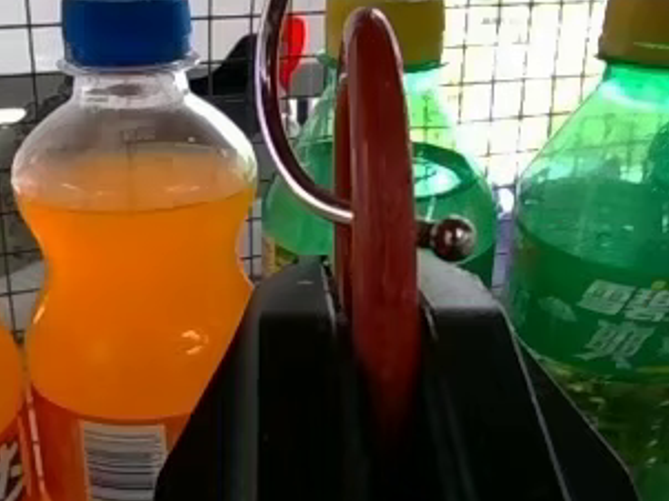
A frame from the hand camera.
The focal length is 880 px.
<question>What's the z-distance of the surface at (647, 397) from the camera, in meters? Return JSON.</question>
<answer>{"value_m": 0.243}</answer>
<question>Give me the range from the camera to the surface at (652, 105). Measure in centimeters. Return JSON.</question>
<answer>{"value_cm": 23.2}</answer>
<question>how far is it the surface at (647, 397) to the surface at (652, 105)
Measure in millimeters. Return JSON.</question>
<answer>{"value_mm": 79}</answer>
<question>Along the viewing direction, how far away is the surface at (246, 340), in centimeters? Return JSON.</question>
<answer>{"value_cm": 7.2}</answer>
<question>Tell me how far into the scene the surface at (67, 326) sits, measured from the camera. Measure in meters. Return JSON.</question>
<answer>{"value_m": 0.201}</answer>
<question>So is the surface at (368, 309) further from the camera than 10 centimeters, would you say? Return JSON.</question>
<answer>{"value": false}</answer>
